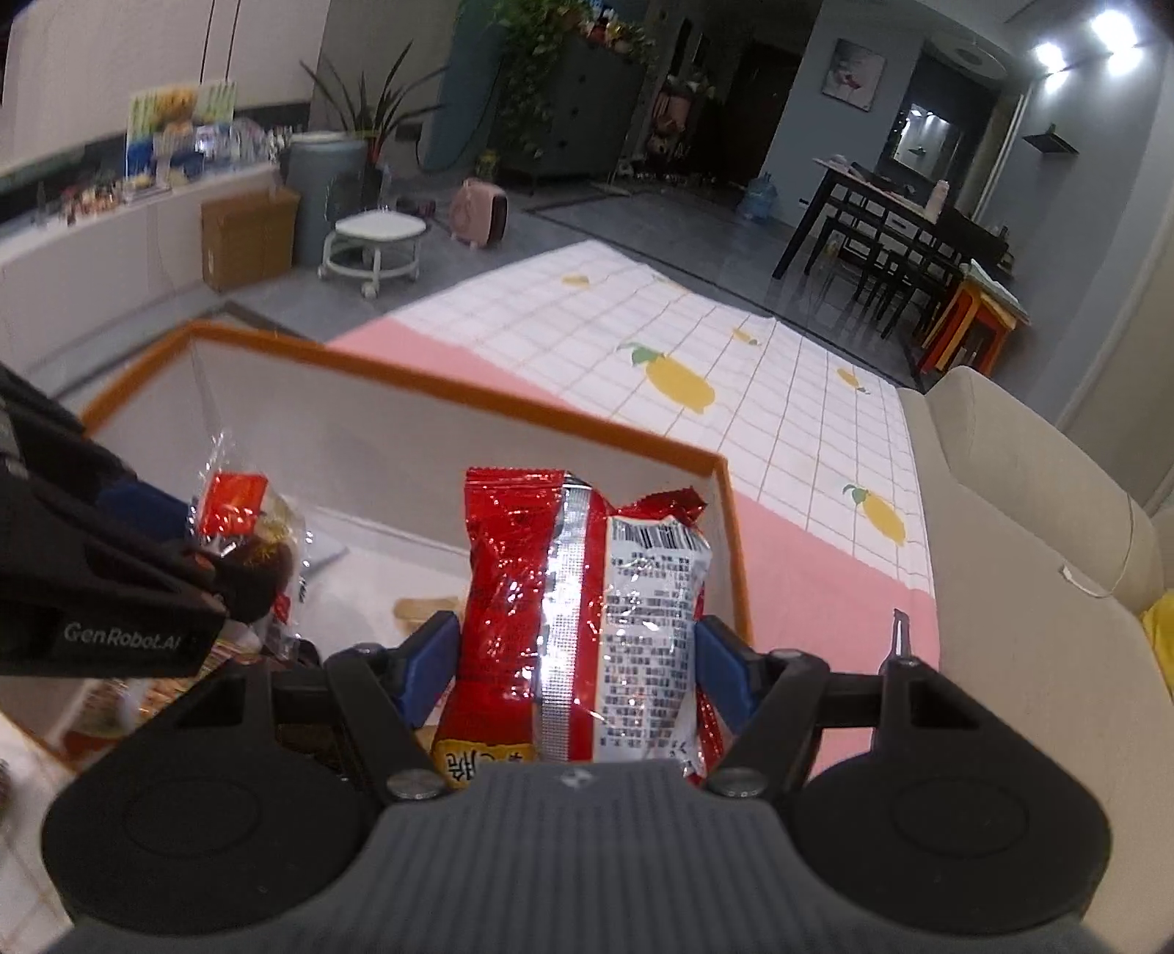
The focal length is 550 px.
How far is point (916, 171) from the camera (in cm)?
347.7
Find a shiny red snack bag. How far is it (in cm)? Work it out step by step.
Position in the image: (585, 594)
Opposite edges: (464, 627), (697, 617)
Apparent span = √((697 − 464)² + (627 − 617)²) = 233 px
Real span ≈ 6.0 cm
Distance = focal length × real span ÷ apparent span = 550 × 6.0 ÷ 233 = 14.2 cm
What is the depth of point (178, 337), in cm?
22.8
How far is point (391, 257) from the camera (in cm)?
144.7
